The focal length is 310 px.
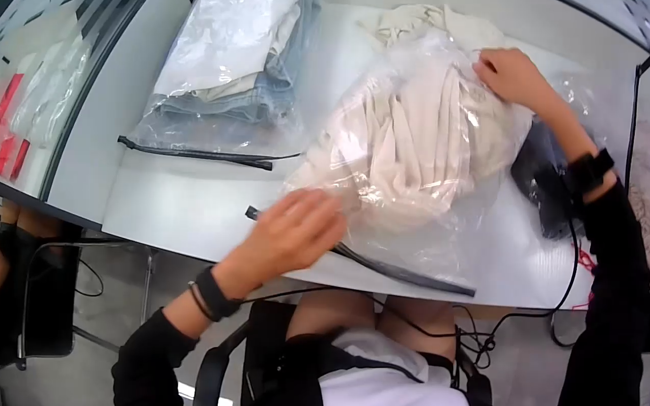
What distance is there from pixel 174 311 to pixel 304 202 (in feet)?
0.601

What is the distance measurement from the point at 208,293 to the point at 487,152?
34.8cm

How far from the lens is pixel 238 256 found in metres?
0.299

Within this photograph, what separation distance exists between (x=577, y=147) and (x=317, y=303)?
49.8cm

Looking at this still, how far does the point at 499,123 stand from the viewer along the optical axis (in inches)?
12.45

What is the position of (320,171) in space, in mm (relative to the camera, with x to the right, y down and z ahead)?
(-5, -34, 339)

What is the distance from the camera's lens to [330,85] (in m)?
0.447

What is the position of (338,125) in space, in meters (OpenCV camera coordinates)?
(0.015, -0.086, 0.340)

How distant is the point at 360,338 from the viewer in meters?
0.460

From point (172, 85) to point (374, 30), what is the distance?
33.1 cm

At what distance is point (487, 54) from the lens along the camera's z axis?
0.309m

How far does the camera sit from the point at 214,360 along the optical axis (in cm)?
45.1

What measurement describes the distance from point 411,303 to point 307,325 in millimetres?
206

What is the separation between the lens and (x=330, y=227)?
11.46 inches

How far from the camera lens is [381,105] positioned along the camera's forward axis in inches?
13.45

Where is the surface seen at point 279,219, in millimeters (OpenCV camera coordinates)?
(-41, 15, 284)

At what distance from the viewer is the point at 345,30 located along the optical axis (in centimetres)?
48.4

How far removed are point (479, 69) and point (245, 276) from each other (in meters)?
0.360
